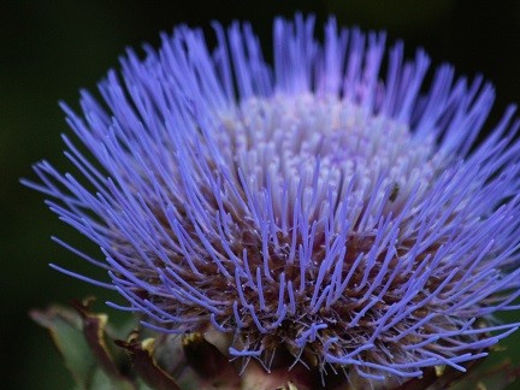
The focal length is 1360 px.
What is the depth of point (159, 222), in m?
0.305
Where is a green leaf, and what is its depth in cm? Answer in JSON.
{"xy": [69, 341], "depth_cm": 31.2}
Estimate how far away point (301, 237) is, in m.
0.294
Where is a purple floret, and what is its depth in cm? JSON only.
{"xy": [311, 199], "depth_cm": 30.2}
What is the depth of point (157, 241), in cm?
28.6
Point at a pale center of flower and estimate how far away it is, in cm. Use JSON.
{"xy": [326, 154], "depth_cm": 32.9}
